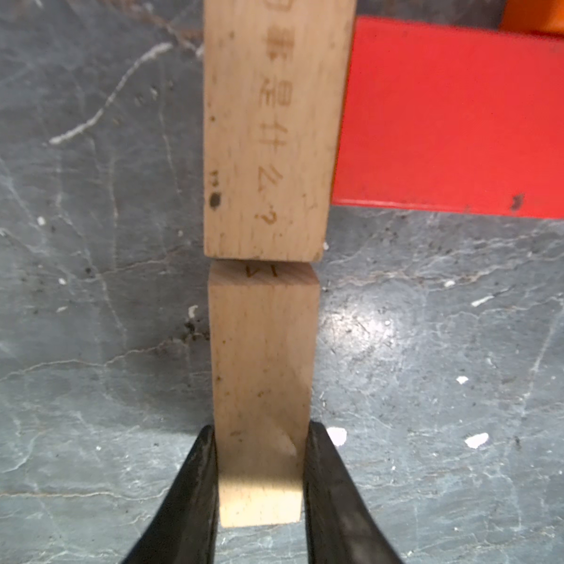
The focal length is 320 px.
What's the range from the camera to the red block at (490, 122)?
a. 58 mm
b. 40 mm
a.
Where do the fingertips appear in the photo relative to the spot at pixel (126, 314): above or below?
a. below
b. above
a.
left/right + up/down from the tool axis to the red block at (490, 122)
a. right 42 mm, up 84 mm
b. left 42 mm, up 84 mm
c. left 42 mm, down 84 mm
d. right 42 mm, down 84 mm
a.
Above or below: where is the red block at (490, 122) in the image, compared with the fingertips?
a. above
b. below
a.
